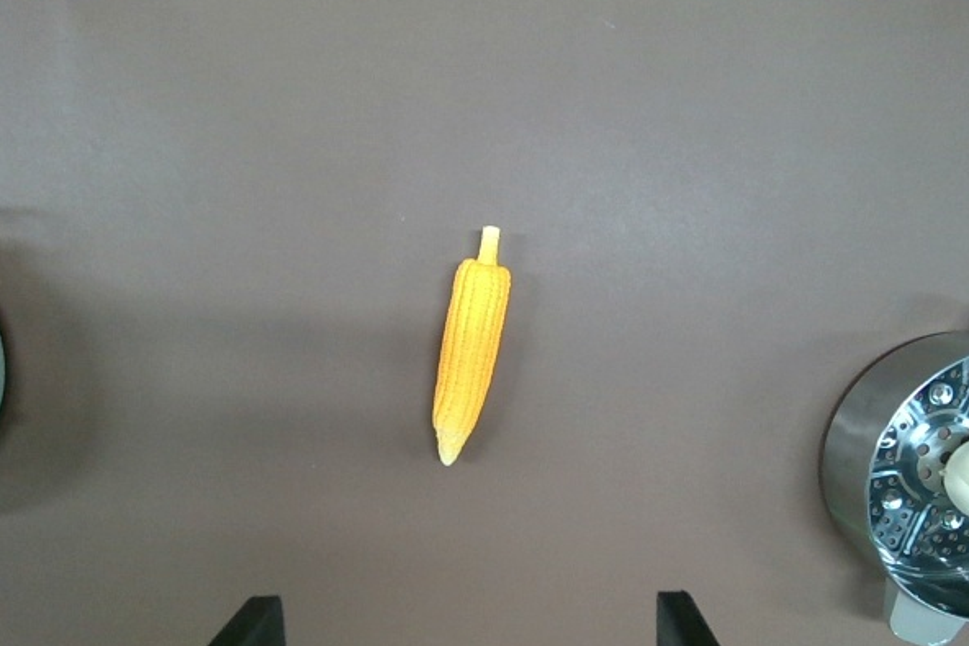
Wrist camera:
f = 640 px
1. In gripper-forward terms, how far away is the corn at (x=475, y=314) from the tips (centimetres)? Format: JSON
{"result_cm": 36.9}
